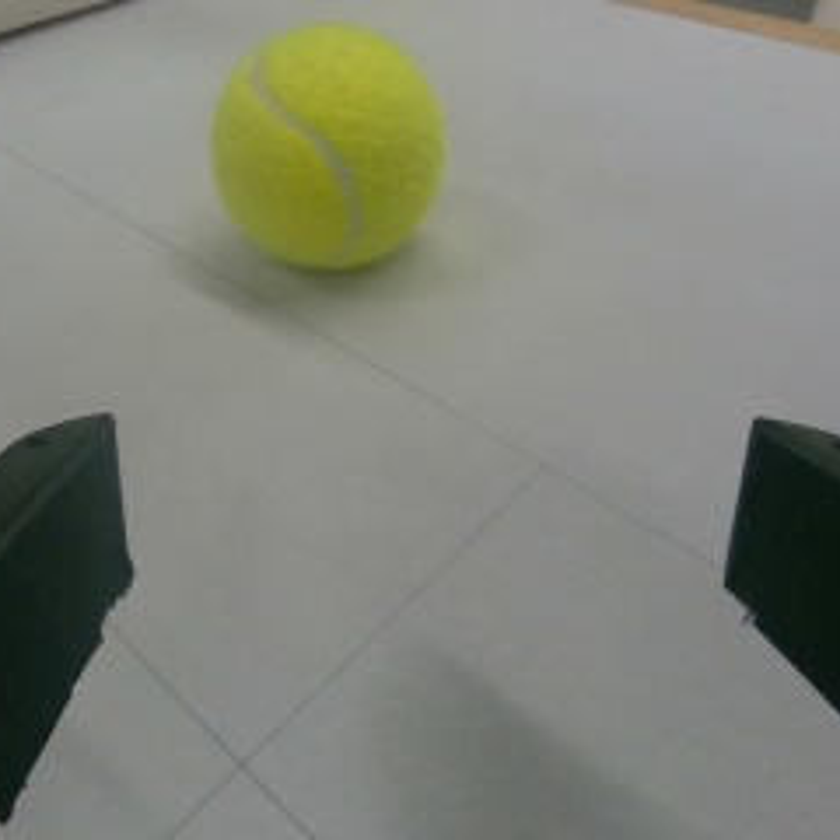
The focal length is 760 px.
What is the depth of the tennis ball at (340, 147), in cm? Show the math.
True size ~ 6.1 cm
Edge pixels: (215, 147), (442, 147)
Size in pixels = 442 - 215 = 227 px
Distance from the camera = focal length * true size / size in pixels = 760 * 6.1 / 227 = 20.4 cm
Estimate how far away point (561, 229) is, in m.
0.25
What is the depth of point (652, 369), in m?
0.20
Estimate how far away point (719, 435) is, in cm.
18.2
